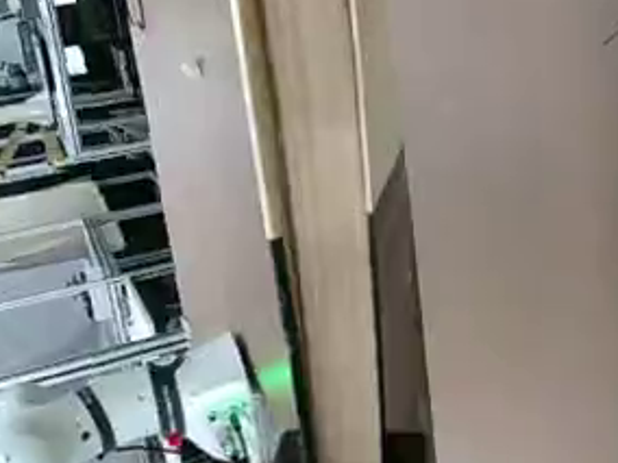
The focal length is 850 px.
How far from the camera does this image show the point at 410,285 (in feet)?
0.544

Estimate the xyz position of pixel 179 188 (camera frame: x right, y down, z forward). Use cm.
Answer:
(-24.9, -8.8, 169.0)

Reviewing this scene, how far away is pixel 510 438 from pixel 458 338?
0.080 m

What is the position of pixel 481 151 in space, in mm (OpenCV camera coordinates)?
(107, -50, 512)

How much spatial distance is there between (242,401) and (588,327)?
960 mm

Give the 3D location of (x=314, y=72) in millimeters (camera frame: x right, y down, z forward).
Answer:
(1, -23, 120)

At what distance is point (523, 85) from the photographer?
45.2cm

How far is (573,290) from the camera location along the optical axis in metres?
0.448

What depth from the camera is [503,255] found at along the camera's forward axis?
513 millimetres

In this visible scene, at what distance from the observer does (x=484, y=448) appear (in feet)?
1.977

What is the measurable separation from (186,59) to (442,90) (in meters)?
0.875

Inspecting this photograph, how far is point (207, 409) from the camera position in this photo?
1346 mm

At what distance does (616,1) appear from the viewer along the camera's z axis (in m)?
0.361

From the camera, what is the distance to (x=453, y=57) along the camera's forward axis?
520 mm

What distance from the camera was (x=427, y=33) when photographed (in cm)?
54.9

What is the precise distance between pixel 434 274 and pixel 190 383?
80.3 cm

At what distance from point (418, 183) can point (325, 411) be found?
0.489 metres
